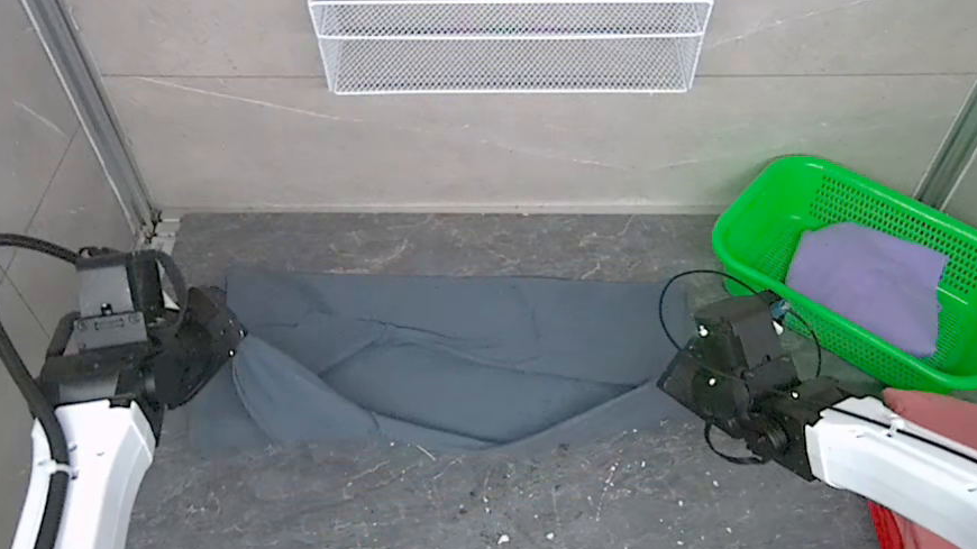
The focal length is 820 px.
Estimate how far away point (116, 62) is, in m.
1.072
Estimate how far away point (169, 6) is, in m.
1.008
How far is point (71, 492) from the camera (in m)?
0.482
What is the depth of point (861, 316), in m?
1.073
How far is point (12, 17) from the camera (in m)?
0.957
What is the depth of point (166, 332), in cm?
67.5
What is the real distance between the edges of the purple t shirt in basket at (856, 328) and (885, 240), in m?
0.153
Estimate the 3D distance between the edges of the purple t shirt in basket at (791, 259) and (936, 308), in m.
0.192
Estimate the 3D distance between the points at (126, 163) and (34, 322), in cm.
28.4
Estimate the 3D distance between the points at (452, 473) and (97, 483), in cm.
52.0
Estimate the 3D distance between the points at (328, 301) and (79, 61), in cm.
43.5
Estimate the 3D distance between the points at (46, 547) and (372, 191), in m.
0.840
